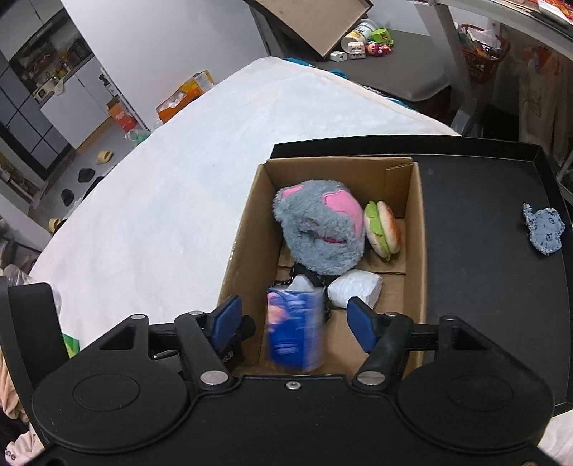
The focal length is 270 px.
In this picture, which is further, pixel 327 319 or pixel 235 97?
pixel 235 97

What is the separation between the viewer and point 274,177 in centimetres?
27.2

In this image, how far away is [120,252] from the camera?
1.356 feet

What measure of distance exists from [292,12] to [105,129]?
2.343m

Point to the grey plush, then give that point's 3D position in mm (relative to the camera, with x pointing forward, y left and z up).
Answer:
(320, 229), at (229, -22, 7)

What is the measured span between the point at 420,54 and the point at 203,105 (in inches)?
23.08

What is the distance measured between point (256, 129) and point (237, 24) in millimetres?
1321

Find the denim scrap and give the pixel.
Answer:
(544, 229)

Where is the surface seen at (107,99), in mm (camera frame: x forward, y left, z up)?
(1815, 1755, 1298)

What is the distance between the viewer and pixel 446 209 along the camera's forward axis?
0.286m

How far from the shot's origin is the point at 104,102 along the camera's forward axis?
6.003 ft

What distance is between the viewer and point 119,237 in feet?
1.430

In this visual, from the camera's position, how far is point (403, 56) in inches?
21.42

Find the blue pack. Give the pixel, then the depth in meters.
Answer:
[295, 331], 0.224 meters

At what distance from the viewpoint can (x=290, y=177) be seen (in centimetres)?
26.7

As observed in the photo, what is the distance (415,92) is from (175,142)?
0.522 metres

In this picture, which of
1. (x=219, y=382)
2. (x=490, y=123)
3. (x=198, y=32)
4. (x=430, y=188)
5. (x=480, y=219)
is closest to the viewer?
(x=219, y=382)

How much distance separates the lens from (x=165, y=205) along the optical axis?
431 mm

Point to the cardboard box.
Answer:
(415, 229)

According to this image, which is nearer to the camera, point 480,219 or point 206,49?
point 480,219

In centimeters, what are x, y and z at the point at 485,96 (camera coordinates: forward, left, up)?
(56.0, -56.6, 41.6)

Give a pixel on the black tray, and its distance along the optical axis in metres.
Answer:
(483, 214), 0.267 metres
